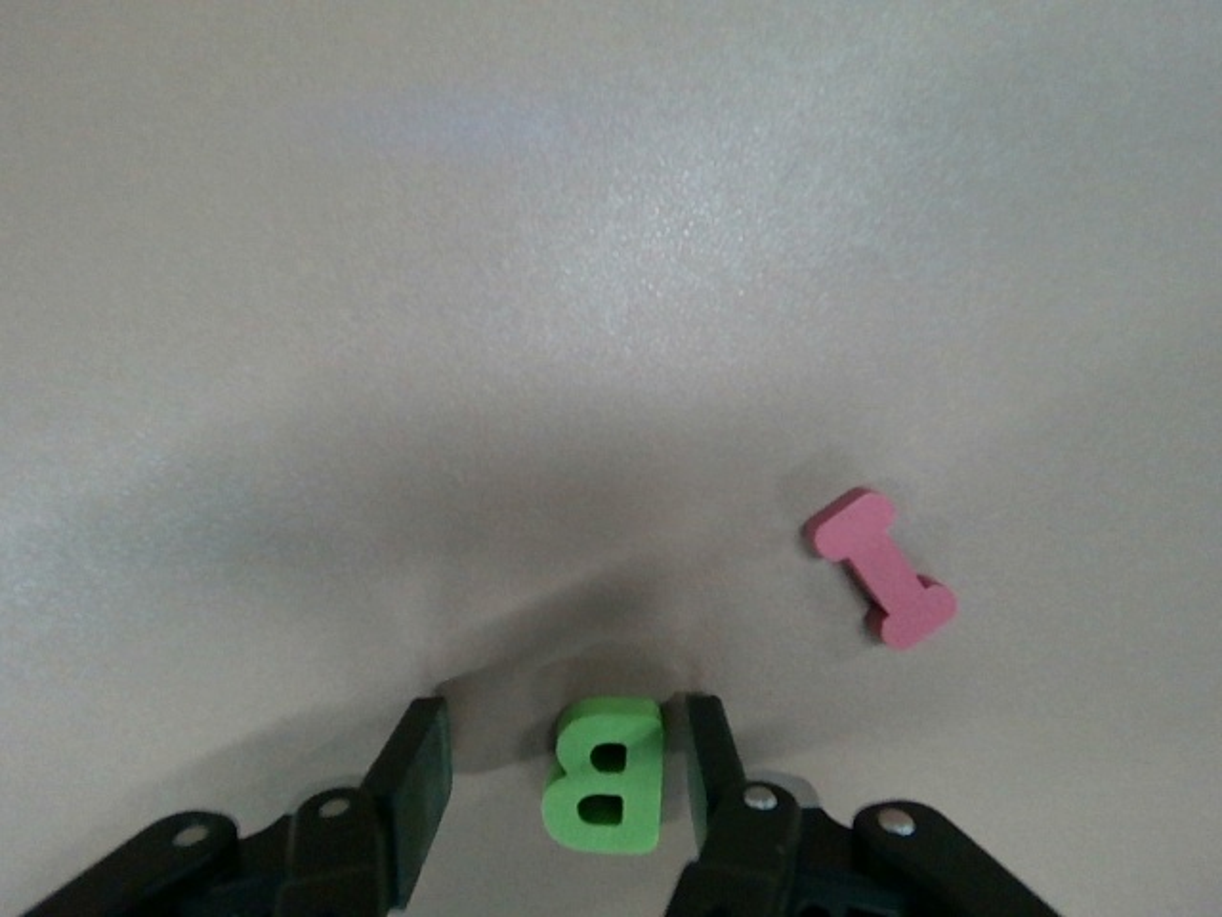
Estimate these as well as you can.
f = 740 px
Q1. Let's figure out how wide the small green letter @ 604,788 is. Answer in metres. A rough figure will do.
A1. ~0.02 metres.

